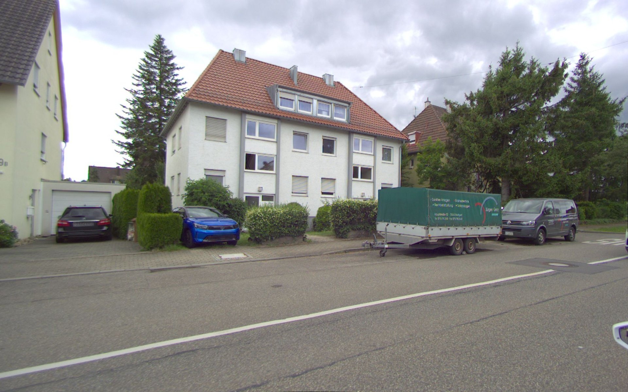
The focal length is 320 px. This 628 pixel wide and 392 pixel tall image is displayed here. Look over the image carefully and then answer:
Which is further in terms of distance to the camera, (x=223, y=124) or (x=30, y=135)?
(x=223, y=124)

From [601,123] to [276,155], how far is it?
3174cm

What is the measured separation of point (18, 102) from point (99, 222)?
5.32 metres

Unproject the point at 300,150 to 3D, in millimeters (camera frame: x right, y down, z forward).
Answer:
(-1030, -3037, 21007)

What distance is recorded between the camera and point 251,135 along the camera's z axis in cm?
1897

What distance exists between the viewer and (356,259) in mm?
9484

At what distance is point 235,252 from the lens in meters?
10.0

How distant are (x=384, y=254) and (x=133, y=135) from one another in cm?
3738

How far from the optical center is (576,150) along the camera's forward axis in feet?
103

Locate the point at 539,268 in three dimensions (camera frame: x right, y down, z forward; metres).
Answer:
(5.53, 1.67, 7.99)

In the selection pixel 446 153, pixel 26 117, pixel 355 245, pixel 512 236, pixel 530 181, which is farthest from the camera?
pixel 446 153

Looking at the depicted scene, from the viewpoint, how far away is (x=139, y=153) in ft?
124

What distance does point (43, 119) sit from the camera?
1639 cm

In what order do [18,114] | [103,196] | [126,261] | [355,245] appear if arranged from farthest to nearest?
[103,196] → [18,114] → [355,245] → [126,261]

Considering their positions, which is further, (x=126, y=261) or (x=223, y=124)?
(x=223, y=124)

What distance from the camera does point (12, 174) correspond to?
11922mm

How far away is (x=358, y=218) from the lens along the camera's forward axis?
1436cm

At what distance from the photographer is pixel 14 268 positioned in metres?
7.42

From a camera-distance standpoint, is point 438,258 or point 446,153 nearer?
point 438,258

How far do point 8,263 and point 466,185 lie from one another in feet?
107

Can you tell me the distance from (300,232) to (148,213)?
5235 millimetres

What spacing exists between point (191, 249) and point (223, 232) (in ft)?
3.63

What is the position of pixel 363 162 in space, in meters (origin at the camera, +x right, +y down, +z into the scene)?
(3.42, -2.51, 23.34)
